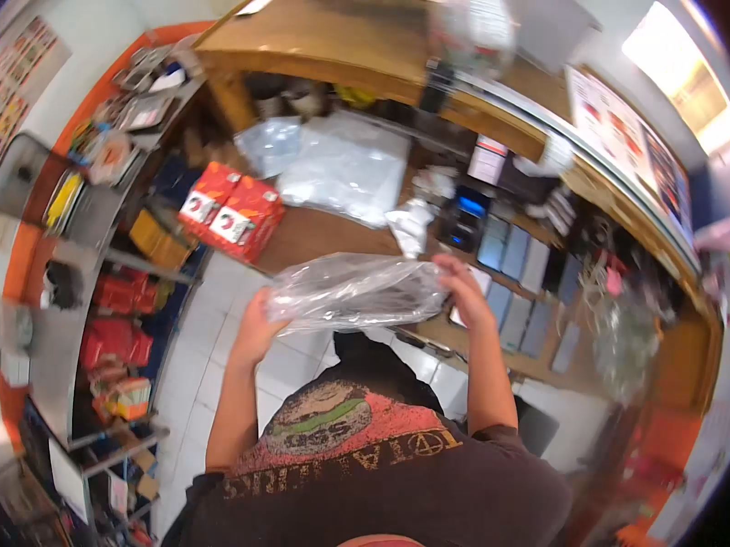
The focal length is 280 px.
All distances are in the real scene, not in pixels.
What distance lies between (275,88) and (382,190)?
0.444 m

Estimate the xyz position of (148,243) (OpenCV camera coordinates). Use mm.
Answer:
(-1160, -157, 1178)

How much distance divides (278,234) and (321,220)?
124mm

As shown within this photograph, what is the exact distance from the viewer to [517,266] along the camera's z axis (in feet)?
2.424

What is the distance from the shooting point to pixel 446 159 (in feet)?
2.523

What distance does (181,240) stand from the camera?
1.261 meters

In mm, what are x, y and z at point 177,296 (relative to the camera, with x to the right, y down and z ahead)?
(-1098, 146, 1384)

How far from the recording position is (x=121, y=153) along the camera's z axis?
24.96 inches

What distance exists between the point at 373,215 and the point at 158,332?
149.5 cm

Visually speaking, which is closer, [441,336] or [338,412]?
[338,412]

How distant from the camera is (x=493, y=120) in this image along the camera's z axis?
39.2 cm

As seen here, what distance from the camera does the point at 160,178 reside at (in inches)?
48.57

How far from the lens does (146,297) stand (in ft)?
4.118

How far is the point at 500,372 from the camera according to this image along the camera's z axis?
0.428 meters

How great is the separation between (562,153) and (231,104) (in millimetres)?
829

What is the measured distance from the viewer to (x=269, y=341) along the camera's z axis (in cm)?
42.6

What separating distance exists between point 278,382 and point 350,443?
3.649ft

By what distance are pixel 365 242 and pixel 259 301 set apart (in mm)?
375

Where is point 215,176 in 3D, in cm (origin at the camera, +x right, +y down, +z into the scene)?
(-38.2, -24.9, 61.8)
